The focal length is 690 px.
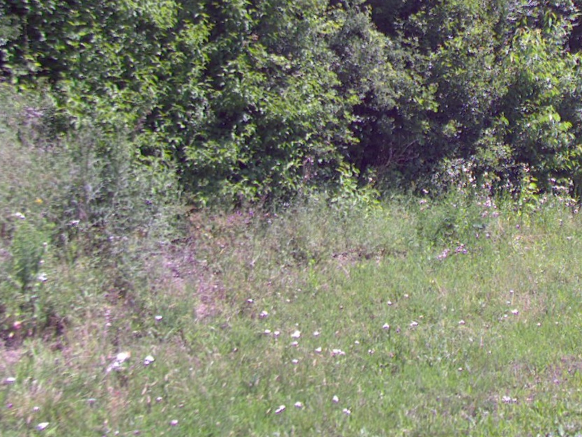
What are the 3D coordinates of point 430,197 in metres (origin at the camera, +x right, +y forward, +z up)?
(1.88, 9.20, 0.26)

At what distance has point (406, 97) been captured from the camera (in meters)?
8.81

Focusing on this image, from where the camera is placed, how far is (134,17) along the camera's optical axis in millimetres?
7473

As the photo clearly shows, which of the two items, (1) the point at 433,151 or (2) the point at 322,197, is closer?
(2) the point at 322,197

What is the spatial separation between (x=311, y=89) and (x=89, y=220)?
2.73 m

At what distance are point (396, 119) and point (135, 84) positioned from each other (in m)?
3.95

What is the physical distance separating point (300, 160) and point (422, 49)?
292 centimetres

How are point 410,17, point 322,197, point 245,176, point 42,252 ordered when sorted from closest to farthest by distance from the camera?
point 42,252 < point 245,176 < point 322,197 < point 410,17

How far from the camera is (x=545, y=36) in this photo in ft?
36.3

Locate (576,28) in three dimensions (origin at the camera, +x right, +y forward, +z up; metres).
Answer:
(5.76, 13.21, 3.65)

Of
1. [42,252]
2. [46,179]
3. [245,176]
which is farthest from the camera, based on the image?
[245,176]

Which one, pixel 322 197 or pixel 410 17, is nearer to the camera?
pixel 322 197

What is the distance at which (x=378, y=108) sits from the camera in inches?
371

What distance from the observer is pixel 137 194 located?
6320mm

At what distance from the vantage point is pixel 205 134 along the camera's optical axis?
22.7ft

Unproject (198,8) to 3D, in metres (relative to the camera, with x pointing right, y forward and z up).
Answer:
(-0.89, 6.61, 1.94)

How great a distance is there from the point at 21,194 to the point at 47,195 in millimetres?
192

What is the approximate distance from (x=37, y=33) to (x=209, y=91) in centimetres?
198

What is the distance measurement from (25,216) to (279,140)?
2752 millimetres

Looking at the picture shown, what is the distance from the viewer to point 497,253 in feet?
25.2

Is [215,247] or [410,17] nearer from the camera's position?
[215,247]

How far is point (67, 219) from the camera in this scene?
5.63 meters

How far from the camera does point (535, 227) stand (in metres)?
8.88
